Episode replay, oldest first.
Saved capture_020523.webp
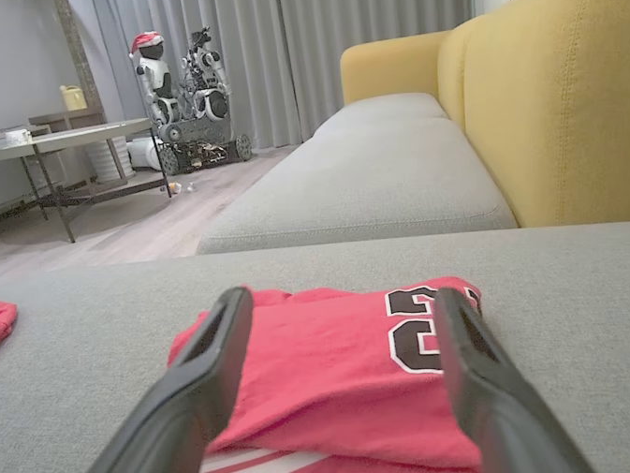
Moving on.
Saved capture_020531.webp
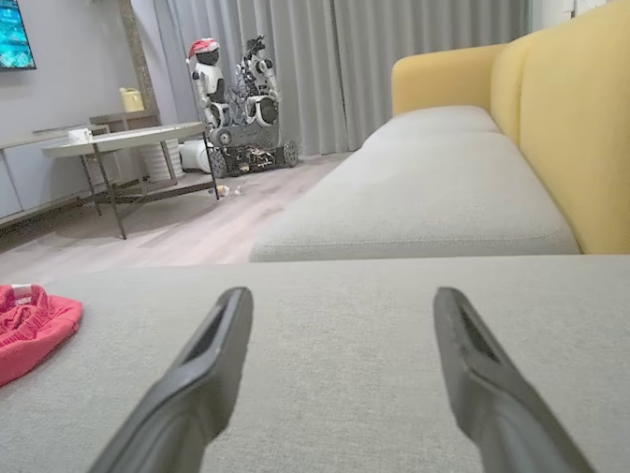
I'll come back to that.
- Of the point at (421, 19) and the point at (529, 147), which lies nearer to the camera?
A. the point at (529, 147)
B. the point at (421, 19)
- A
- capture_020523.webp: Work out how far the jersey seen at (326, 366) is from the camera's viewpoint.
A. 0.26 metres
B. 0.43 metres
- A
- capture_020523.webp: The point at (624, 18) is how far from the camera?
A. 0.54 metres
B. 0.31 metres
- A
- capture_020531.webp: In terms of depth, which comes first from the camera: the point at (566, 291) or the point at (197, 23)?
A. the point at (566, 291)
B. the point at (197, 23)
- A
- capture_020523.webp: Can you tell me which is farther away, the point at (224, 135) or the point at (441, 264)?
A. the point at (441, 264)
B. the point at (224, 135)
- B
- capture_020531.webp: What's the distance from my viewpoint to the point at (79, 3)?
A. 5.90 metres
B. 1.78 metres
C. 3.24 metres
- C
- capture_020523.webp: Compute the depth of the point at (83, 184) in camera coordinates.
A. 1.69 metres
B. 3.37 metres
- B
